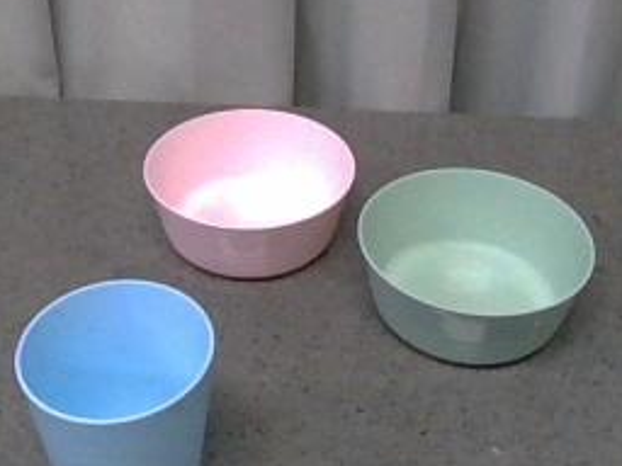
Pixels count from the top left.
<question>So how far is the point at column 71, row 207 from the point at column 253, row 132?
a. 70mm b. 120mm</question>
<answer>b</answer>
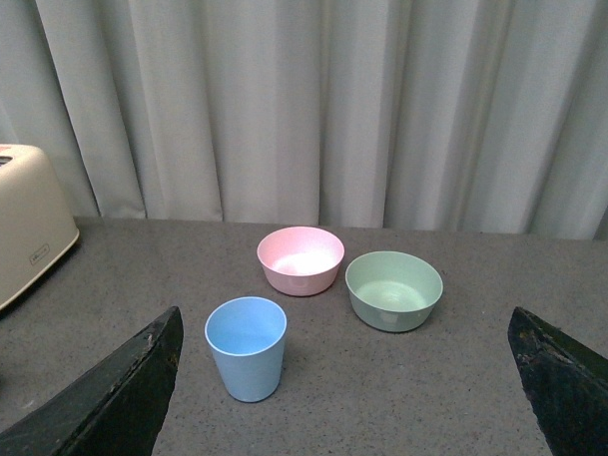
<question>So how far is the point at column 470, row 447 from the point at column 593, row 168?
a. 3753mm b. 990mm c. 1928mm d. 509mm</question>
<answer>d</answer>
